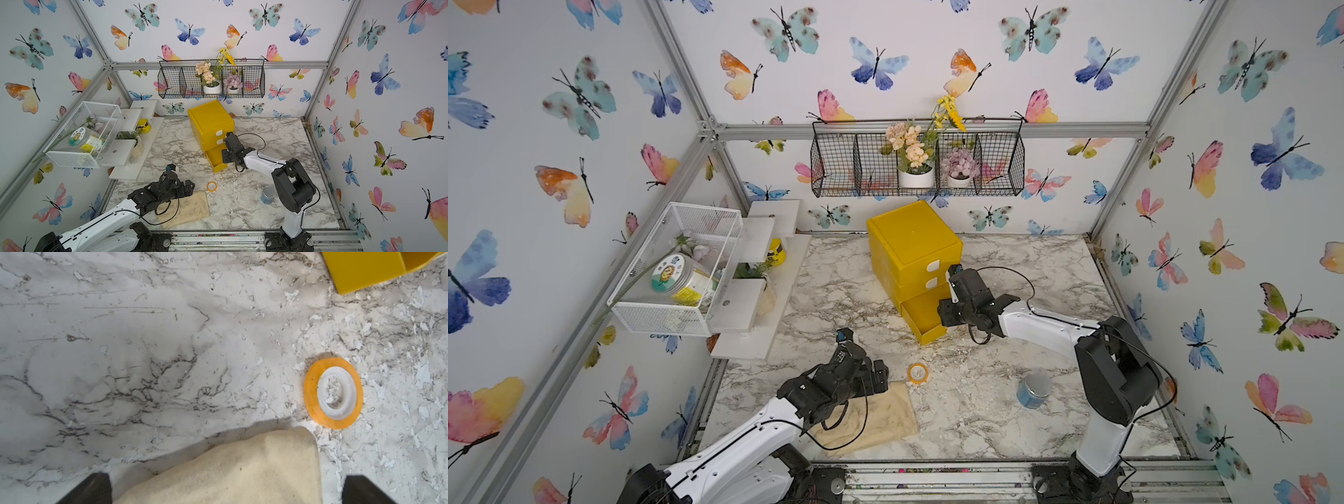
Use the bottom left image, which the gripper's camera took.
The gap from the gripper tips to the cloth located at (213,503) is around 3.0 in.
